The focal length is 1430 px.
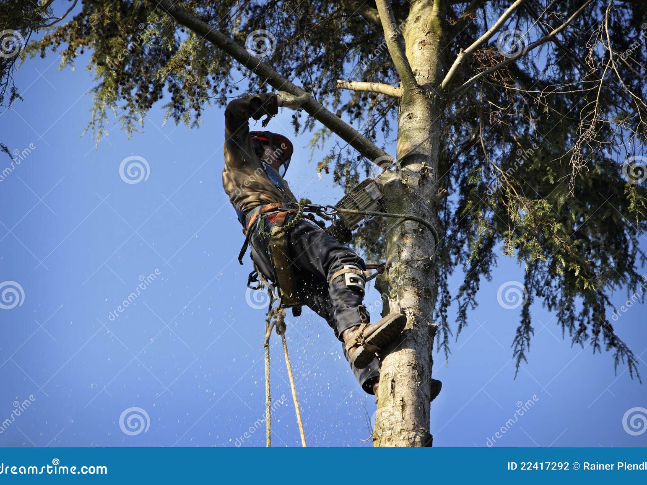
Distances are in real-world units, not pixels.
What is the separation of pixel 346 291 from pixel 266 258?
3.79 feet

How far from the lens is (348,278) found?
7.11m

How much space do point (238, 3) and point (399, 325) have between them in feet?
18.5

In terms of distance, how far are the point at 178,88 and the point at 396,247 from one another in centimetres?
436

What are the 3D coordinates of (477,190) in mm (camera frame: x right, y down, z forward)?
(1227, -411, 11375)

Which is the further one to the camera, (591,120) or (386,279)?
(591,120)

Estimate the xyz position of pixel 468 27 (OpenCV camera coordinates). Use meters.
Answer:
(1.24, -1.84, 12.20)

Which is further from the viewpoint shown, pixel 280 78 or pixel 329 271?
pixel 280 78

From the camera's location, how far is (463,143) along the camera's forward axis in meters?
12.1

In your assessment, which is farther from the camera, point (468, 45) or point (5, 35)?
point (468, 45)

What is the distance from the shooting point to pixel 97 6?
10.9 meters

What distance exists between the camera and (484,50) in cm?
1053

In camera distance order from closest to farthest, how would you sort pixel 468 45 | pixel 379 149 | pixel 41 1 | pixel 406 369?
pixel 406 369 → pixel 379 149 → pixel 41 1 → pixel 468 45

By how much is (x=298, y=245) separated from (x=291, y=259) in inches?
6.6

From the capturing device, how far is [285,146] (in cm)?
930

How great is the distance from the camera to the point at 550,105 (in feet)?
38.0

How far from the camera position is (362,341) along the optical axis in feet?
21.6

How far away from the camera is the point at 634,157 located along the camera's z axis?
30.8 ft

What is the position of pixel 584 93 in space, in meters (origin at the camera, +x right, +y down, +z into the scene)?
(2.11, -1.21, 11.52)

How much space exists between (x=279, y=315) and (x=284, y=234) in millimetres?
767

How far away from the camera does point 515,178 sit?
11367 mm

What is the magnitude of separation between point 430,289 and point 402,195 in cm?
85

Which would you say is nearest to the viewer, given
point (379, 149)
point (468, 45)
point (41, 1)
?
point (379, 149)
